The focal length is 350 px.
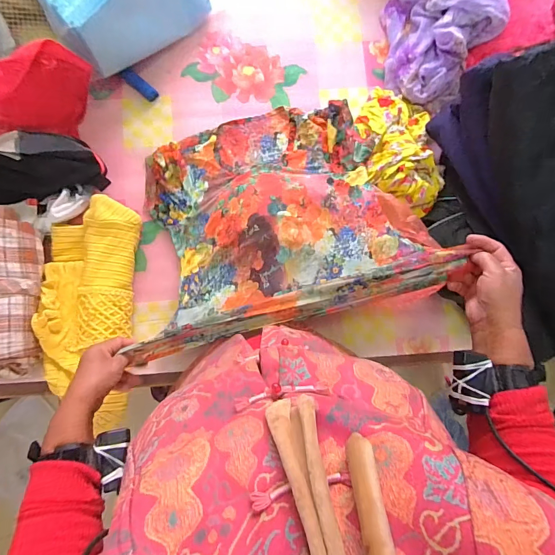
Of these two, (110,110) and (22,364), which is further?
(110,110)

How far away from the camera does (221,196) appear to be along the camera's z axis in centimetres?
72.1

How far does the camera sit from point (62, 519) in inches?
15.05

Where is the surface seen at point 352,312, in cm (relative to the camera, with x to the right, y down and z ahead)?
(15.0, 7.0, 70.1)

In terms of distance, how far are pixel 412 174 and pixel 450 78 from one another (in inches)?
9.71

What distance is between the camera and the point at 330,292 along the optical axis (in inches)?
19.96

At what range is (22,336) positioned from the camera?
0.615 m

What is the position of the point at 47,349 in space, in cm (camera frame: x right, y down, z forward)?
(-41.7, 13.1, 63.8)

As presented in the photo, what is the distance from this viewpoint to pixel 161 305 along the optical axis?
731 mm

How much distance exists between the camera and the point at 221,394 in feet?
1.059

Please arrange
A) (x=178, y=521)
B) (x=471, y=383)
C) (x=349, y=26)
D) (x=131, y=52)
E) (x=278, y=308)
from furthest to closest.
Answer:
1. (x=349, y=26)
2. (x=131, y=52)
3. (x=278, y=308)
4. (x=471, y=383)
5. (x=178, y=521)

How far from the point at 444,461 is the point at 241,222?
1.739 feet

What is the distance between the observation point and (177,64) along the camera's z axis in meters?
0.768

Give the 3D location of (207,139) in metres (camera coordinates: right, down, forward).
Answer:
(-0.149, -0.295, 0.751)

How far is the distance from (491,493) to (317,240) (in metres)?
0.495

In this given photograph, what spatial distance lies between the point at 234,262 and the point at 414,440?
19.15 inches

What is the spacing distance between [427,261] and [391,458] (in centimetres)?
31.9

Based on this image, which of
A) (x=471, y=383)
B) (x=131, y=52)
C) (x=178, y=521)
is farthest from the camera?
(x=131, y=52)

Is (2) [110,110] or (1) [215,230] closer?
(1) [215,230]

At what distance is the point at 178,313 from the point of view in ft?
2.077

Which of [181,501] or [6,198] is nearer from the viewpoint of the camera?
[181,501]

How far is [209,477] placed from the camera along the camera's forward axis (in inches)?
9.72

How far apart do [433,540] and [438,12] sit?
901mm
